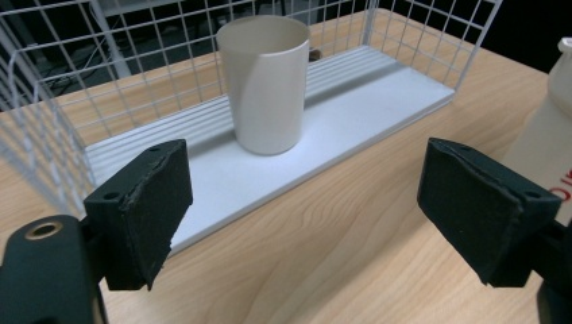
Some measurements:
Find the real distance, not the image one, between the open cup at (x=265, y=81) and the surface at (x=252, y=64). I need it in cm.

~1.6cm

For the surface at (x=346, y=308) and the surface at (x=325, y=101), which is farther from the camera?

The surface at (x=325, y=101)

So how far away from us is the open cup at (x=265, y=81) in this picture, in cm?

~21.8cm

